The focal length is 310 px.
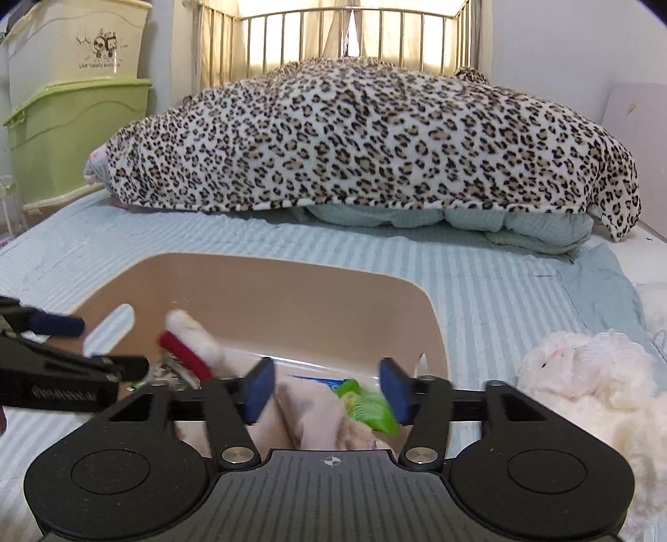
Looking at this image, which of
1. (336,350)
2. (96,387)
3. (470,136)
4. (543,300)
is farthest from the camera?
(470,136)

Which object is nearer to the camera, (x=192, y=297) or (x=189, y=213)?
(x=192, y=297)

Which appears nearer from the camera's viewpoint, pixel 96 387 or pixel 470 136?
pixel 96 387

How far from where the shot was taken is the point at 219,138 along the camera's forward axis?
0.634m

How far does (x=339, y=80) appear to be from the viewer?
1.853ft

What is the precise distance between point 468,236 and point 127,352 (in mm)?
674

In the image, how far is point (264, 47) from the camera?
1.497m

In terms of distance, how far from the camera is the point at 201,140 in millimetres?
648

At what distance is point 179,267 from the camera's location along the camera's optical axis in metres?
0.310

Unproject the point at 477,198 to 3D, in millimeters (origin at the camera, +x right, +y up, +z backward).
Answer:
(287, 187, -553)

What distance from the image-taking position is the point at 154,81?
3.569 feet

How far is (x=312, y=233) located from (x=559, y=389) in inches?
20.57

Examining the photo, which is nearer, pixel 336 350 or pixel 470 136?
pixel 336 350

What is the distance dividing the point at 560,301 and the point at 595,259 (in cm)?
20.1

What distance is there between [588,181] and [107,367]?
78.4cm

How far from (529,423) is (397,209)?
61.6 cm

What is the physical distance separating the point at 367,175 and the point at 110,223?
0.680 m

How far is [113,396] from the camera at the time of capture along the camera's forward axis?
0.123 metres

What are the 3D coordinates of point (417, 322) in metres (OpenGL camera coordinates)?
(0.072, -0.025, -0.260)

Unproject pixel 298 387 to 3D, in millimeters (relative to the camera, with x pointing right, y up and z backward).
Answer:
(-20, -55, -173)

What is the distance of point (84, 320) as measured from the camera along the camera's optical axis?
0.216 meters

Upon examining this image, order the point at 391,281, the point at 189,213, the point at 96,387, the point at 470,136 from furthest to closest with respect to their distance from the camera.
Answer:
the point at 189,213, the point at 470,136, the point at 391,281, the point at 96,387

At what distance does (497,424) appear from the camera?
6.5cm
